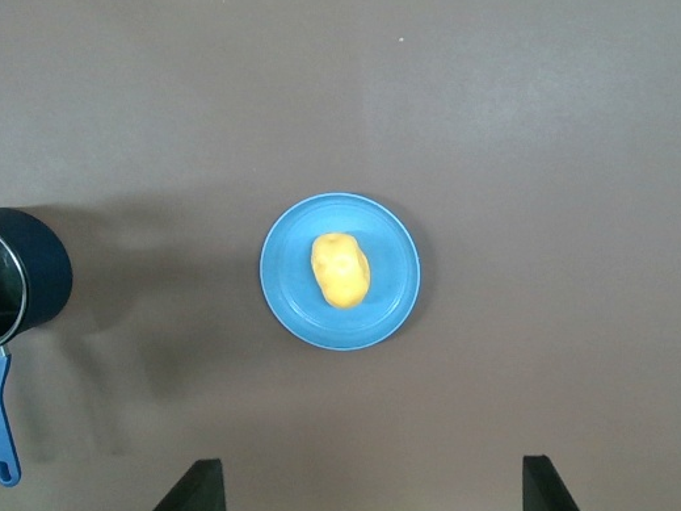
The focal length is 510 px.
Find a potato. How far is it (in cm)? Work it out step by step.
Pixel: (339, 269)
Edge pixels: (325, 234), (357, 304)
Apparent size = sqrt((357 - 325)^2 + (304 - 234)^2) = 77 px
Real size ≈ 8.8 cm
Depth = focal length * real size / apparent size = 510 * 8.8 / 77 = 58.3 cm
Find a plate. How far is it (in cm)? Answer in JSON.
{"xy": [390, 300], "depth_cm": 63.3}
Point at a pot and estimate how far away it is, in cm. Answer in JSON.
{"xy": [33, 272], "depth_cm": 58.8}
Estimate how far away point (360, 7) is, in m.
0.570
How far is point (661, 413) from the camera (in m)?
0.665
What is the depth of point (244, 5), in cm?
57.5
